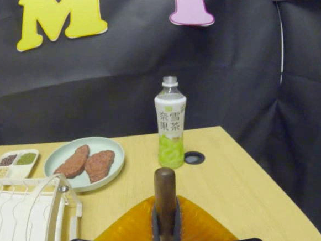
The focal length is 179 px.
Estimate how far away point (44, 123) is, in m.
0.54
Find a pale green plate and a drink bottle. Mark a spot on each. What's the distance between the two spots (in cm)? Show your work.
Pale green plate: at (61, 157), depth ≈ 39.8 cm
Drink bottle: at (169, 124), depth ≈ 32.4 cm
Difference in the image plane ≈ 29.7 cm
Depth difference = 39.8 − 32.4 = 7.4 cm
Total distance = √(difference in the image plane² + depth difference²) = √(29.7² + 7.4²) = 30.6 cm
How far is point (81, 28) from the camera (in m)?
0.43
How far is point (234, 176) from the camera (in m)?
0.35
